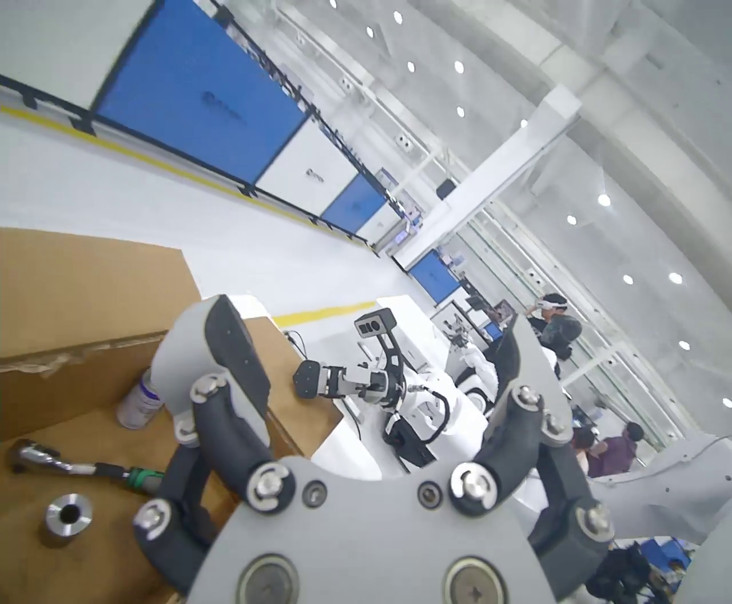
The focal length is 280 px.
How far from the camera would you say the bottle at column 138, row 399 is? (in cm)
32.4cm.
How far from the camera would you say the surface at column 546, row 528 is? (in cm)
6.4cm.
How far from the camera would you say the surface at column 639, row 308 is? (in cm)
555.3cm.
